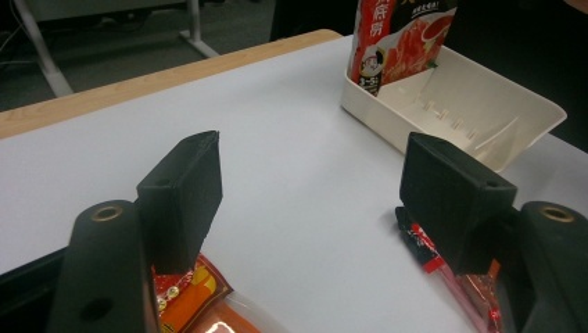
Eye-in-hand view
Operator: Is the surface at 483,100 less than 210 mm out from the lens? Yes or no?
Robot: no
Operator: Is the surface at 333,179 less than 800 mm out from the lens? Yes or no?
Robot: yes
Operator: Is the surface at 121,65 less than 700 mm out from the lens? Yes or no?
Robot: no
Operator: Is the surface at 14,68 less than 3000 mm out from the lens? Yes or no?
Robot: yes
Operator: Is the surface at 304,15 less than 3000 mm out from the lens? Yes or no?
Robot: yes
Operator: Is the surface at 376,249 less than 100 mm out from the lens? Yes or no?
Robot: no
